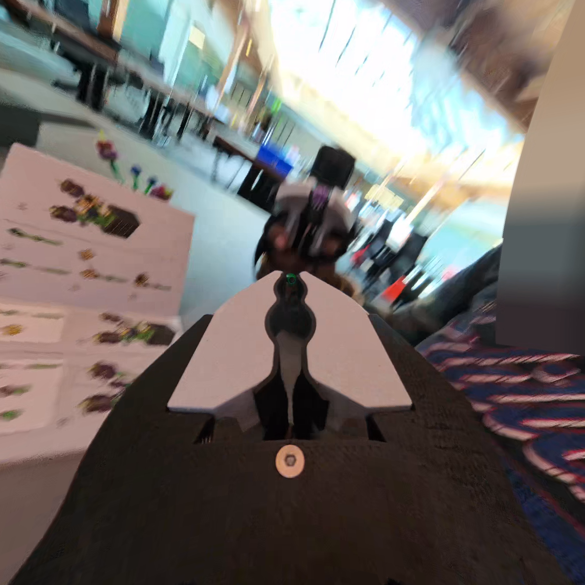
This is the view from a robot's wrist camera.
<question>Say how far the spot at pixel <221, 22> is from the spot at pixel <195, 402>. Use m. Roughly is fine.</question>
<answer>6.96</answer>
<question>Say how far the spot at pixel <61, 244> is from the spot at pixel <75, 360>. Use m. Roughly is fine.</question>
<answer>0.08</answer>
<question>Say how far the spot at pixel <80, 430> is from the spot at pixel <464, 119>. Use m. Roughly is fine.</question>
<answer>5.00</answer>
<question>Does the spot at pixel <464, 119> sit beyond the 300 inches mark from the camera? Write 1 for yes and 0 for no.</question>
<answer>0</answer>
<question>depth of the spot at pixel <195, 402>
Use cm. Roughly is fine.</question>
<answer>6</answer>
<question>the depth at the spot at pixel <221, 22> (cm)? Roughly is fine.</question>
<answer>461</answer>
